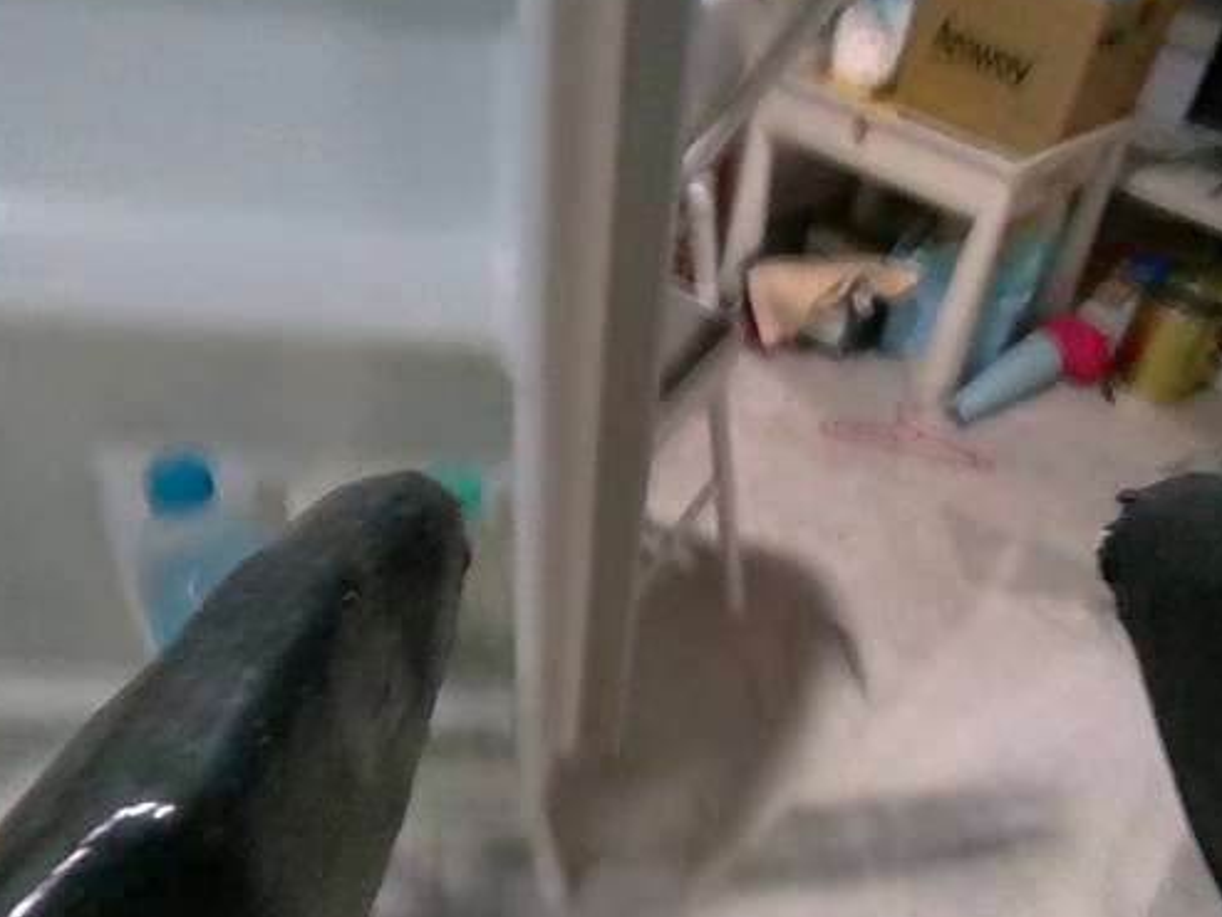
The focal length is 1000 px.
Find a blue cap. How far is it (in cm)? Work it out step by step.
Position in the image: (182, 487)
Edge pixels: (145, 482), (214, 482)
Size in the image = 214 - 145 = 69 px
Real size ~ 3.1 cm
Depth = focal length * real size / size in the image = 1000 * 3.1 / 69 = 44.9 cm
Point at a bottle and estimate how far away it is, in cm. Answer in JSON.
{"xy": [199, 541], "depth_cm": 50.3}
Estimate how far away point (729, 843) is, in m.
0.96
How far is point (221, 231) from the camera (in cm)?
42.6
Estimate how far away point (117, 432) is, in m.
0.50
